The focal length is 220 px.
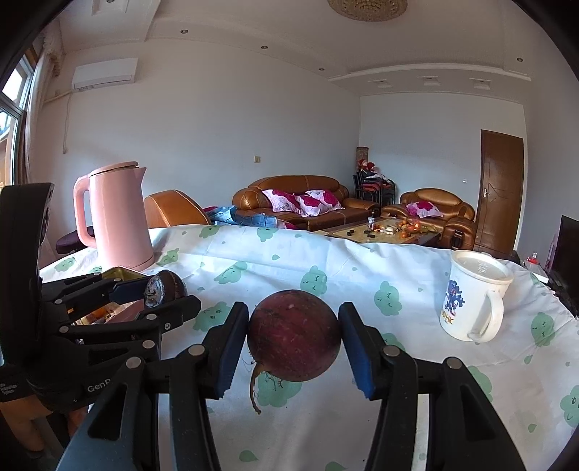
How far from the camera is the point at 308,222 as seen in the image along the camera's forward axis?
243.4 cm

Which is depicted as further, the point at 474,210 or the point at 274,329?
the point at 474,210

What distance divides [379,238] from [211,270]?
153.2 cm

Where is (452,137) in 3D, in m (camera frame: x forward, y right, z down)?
(2.805, 2.835, -1.986)

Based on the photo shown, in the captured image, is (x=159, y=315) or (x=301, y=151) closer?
(x=159, y=315)

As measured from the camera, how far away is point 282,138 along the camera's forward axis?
119.53 inches

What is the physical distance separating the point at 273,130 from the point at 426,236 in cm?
246.7

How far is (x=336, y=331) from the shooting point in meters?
0.103

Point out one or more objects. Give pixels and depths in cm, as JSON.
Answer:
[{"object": "white printed mug", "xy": [470, 300], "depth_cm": 19.1}]

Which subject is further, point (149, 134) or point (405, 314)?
point (149, 134)

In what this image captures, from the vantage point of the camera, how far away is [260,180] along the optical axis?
9.457 ft

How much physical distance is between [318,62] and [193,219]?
3332 mm

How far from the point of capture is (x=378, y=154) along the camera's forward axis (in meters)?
4.001

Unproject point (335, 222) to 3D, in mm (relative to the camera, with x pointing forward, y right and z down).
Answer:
(2683, 527, -330)

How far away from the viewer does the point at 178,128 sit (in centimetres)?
204.7

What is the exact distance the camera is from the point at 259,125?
2.736m

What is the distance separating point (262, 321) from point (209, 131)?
2850 millimetres

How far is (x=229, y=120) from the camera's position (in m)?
2.437
